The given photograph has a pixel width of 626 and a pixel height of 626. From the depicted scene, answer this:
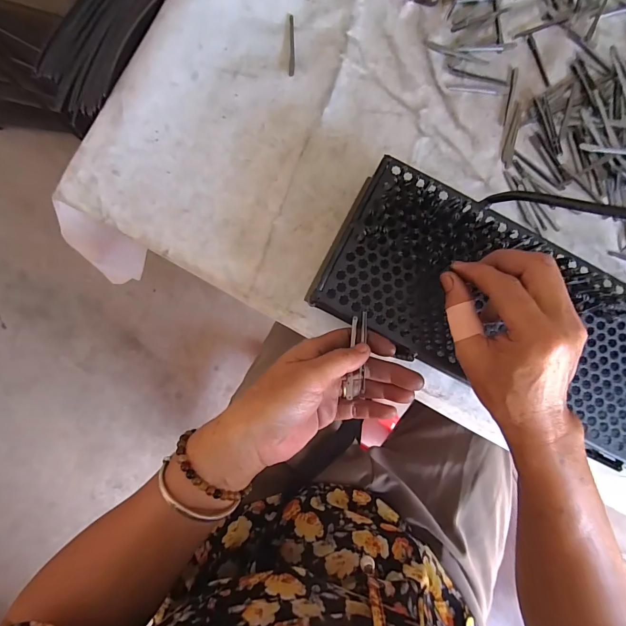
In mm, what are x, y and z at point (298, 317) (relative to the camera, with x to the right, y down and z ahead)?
(-15, 5, 354)

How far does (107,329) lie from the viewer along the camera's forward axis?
930 millimetres

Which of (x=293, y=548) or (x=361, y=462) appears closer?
(x=293, y=548)

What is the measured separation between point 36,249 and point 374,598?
1189 millimetres

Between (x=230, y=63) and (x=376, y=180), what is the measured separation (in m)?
0.212

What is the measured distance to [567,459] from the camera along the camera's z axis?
0.767 feet

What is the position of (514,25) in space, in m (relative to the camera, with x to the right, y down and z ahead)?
(0.221, -0.314, 0.386)

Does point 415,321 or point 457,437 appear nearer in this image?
point 415,321

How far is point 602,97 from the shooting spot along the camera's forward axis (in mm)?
380

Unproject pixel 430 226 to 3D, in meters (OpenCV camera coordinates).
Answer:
(0.101, -0.074, 0.302)

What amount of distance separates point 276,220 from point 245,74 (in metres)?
0.159

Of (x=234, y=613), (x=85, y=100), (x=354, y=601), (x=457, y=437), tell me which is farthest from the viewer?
(x=457, y=437)

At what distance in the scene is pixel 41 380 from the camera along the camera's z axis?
91.3cm

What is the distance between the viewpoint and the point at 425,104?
377mm

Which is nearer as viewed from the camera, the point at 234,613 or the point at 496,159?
the point at 234,613

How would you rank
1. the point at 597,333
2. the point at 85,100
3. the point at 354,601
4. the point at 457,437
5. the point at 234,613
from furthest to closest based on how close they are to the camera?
the point at 457,437 > the point at 85,100 > the point at 597,333 > the point at 354,601 > the point at 234,613

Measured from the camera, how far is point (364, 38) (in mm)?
374

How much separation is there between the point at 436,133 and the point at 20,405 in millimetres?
1132

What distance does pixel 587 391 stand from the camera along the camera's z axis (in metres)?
0.308

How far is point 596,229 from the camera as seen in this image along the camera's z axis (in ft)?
1.232

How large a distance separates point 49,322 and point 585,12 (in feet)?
3.872

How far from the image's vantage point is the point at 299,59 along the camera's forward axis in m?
0.368

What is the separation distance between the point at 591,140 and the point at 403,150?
204mm
